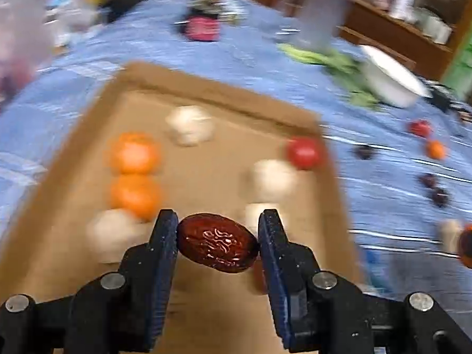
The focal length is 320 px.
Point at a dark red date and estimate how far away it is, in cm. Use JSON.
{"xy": [218, 249], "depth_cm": 10.8}
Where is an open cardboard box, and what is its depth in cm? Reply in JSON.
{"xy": [210, 96], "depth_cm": 31.7}
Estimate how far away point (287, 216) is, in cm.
25.3
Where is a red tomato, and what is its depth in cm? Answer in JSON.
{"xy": [303, 152], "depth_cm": 29.2}
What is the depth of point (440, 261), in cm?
25.5
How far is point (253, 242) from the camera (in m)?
0.115
